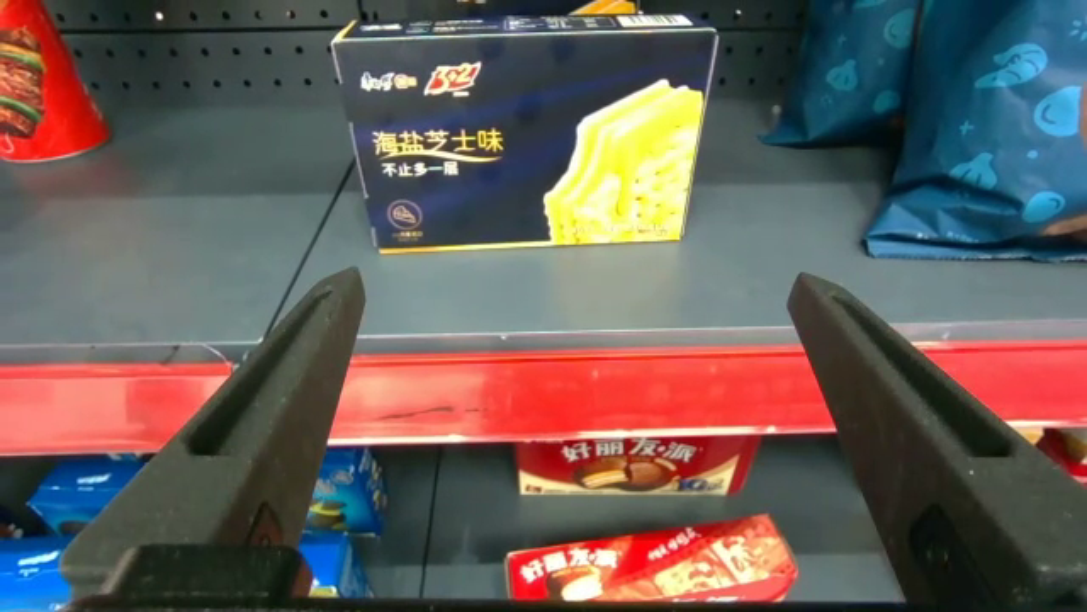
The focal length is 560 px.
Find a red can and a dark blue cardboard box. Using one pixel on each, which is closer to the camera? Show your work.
Red can: at (55, 128), depth: about 37.1 cm
Dark blue cardboard box: at (527, 116), depth: about 27.5 cm
Compare the depths: 27.5 < 37.1
Closer: dark blue cardboard box
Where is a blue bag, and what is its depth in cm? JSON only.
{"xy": [987, 198], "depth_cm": 27.2}
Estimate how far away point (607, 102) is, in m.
0.28
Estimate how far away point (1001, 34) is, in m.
0.27
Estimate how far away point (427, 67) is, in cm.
25.6
